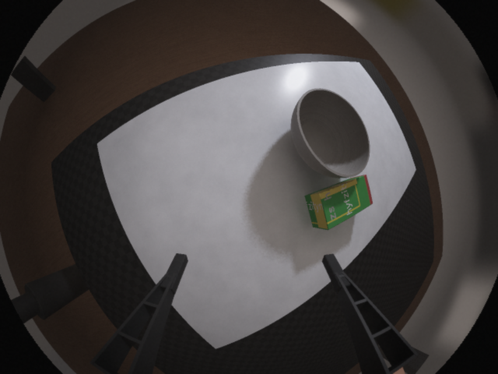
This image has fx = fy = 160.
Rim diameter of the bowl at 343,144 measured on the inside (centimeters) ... 11
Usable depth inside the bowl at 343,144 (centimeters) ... 5
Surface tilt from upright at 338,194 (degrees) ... 90
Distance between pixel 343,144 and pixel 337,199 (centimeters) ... 9
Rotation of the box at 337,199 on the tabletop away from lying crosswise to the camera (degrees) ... 17
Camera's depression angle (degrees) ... 77
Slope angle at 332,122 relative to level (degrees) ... 51
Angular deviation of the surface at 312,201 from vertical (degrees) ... 0
